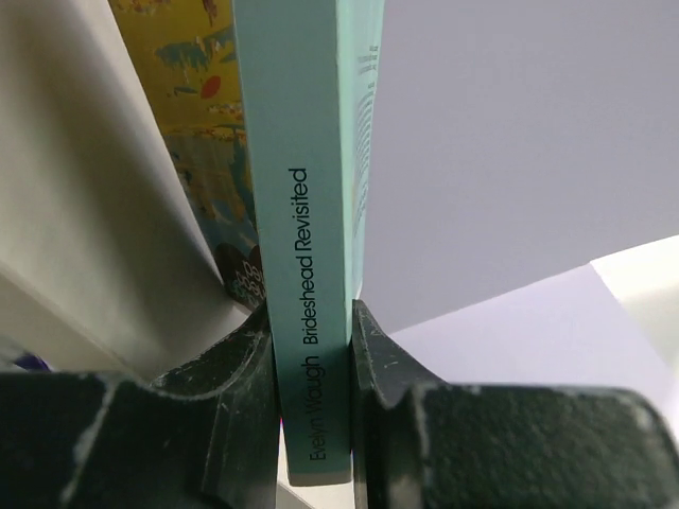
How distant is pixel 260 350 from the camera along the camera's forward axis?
9.4 cm

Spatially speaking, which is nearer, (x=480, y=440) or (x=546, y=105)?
(x=480, y=440)

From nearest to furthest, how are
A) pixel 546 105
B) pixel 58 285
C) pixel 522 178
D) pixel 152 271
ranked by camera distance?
pixel 58 285 < pixel 152 271 < pixel 546 105 < pixel 522 178

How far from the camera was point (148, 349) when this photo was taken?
12.9 centimetres

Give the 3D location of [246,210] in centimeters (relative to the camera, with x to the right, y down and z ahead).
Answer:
(-3.3, -1.7, 15.1)

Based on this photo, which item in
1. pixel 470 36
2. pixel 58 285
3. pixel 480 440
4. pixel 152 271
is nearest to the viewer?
pixel 480 440

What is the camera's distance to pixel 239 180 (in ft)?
0.472

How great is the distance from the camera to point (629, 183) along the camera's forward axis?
68.1cm

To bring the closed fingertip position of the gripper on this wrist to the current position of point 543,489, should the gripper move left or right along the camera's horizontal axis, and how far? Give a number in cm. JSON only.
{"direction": "right", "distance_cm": 2.0}

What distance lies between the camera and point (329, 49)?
7.3 cm

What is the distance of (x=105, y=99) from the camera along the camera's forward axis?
0.538 ft

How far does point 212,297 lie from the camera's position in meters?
0.192

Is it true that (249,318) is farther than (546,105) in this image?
No

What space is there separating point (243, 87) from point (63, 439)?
0.210ft

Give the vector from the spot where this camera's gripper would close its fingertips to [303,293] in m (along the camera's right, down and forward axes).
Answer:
(-0.002, -0.009, -0.052)

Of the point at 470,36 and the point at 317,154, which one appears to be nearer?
the point at 317,154

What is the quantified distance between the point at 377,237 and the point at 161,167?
18.96 inches

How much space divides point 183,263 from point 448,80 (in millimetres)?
424

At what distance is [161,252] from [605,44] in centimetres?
56.8

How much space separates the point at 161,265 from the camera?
157 millimetres

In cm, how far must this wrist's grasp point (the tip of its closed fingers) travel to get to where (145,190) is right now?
8.6

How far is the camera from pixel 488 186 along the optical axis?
62.4 cm

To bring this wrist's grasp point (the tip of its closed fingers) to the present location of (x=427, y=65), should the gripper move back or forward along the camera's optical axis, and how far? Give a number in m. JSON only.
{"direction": "forward", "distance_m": 0.319}

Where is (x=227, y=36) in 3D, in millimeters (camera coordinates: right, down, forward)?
(-31, -61, 114)

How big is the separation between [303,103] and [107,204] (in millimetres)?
91

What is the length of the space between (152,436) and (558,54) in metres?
0.587

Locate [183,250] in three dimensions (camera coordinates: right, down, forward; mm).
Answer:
(-67, -3, 180)
